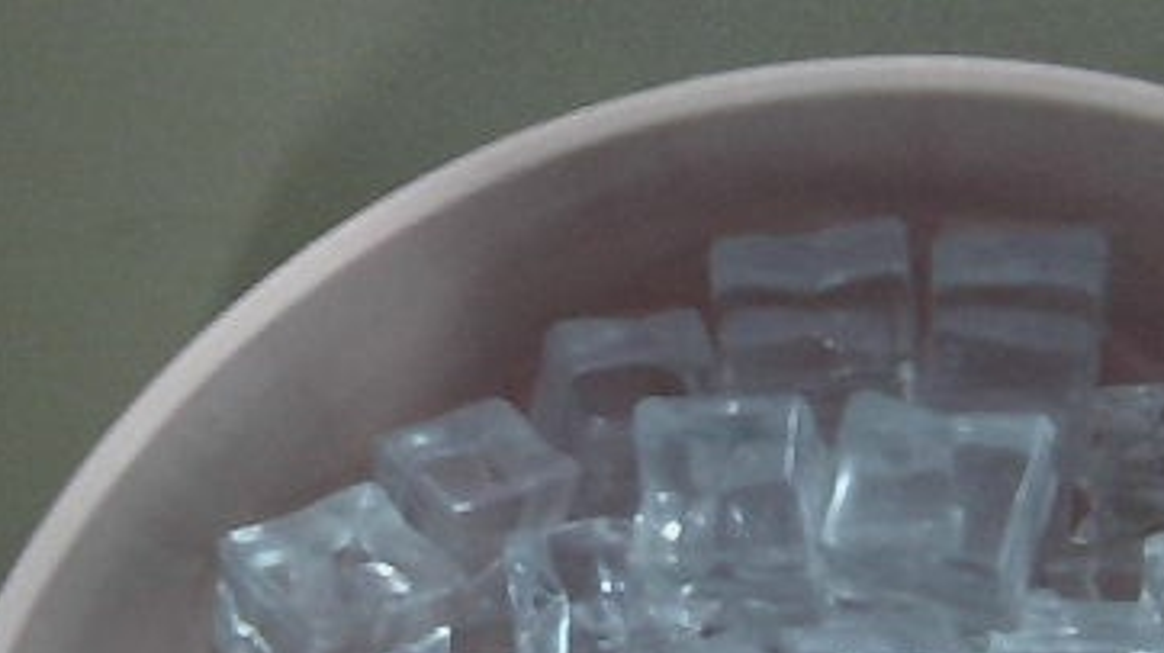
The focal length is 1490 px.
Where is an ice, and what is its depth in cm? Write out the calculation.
Location: (599, 365)
Edge pixels: (622, 320), (622, 513)
Apparent size = 513 − 320 = 193 px
Actual size ≈ 2.6 cm
Distance from the camera = focal length × actual size / apparent size = 1490 × 2.6 / 193 = 20.1 cm
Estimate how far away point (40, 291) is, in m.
0.242
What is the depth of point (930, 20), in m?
0.239
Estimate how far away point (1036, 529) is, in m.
0.182
